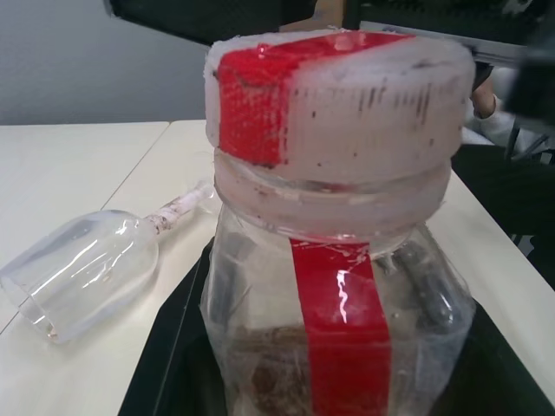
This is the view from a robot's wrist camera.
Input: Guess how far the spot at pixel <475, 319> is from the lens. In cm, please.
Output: 6.4
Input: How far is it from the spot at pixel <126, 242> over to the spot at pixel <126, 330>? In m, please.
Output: 0.062
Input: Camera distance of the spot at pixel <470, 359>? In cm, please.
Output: 6.2
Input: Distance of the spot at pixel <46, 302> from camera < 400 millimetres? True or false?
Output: True
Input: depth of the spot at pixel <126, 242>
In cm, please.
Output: 24.1
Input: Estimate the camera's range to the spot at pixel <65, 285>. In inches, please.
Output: 8.2
